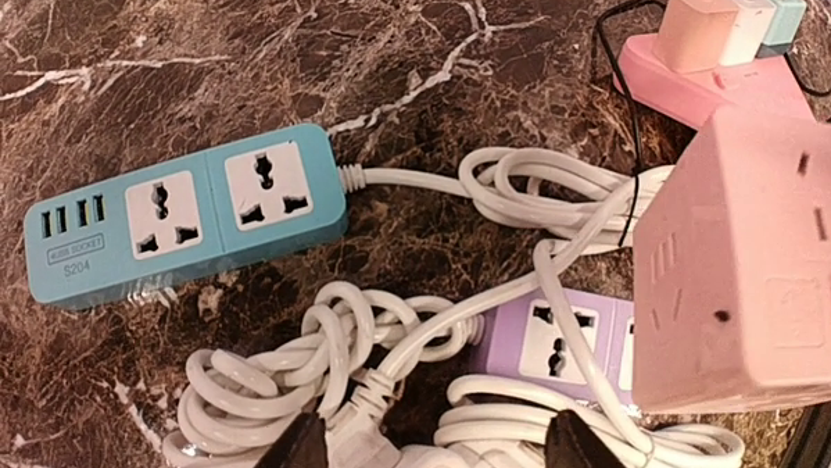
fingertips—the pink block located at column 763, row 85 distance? 0.271m.
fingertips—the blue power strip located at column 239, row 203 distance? 0.137m.
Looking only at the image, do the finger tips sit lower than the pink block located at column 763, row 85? Yes.
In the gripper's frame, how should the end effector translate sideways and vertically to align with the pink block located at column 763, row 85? 0.198m to the right, 0.045m up.
